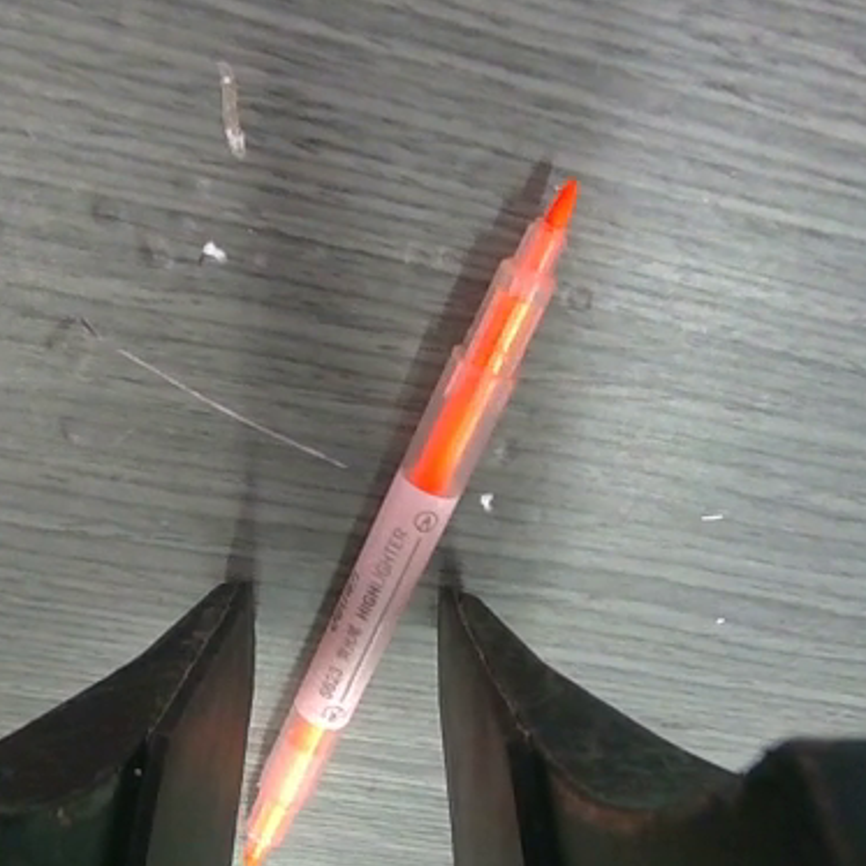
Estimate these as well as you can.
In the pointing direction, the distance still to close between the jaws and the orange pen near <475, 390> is 1.0 cm.
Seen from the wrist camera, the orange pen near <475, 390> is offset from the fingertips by 1.9 cm right.
